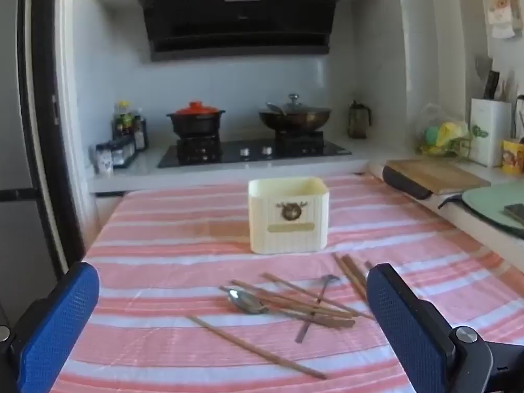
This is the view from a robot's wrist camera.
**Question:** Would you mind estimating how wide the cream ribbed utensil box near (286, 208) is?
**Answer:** 0.158 metres.

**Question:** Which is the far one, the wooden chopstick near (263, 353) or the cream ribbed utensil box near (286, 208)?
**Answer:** The cream ribbed utensil box.

